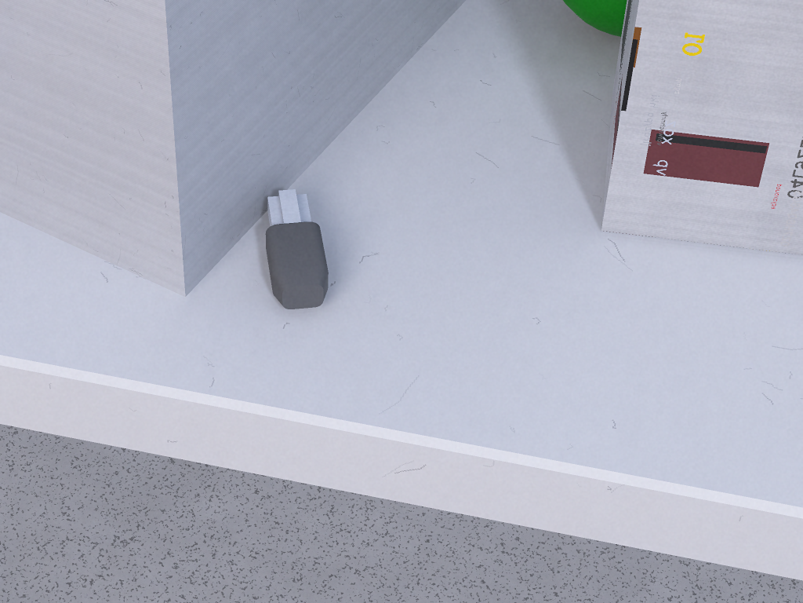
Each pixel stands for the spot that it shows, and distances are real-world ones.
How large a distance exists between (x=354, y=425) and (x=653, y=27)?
0.135m

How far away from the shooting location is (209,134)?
48.2 centimetres

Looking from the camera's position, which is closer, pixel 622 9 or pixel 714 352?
pixel 714 352

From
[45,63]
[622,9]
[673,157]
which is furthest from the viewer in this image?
[622,9]

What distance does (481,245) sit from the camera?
0.527 meters

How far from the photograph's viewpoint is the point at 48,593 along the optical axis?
1.287m

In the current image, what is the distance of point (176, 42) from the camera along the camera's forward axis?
1.464 feet

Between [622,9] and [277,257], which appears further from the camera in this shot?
[622,9]

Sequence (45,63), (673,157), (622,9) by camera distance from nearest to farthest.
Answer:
(45,63) < (673,157) < (622,9)

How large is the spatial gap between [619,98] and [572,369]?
3.37 inches

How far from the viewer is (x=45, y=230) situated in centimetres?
52.3

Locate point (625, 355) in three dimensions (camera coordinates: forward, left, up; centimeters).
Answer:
(49.8, -6.3, -1.5)

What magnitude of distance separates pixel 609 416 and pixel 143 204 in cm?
14.1

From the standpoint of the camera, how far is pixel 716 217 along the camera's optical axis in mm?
523

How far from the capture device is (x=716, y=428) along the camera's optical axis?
0.481 meters

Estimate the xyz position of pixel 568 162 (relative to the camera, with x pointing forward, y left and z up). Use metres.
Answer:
(0.555, -0.052, 0.044)

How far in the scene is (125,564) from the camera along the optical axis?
130.8 cm

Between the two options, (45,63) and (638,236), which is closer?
(45,63)

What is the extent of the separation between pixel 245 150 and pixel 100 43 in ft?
0.208

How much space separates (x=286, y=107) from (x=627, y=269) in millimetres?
111

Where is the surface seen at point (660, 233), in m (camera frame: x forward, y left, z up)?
(0.530, -0.078, 0.020)

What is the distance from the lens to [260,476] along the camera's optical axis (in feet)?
4.499
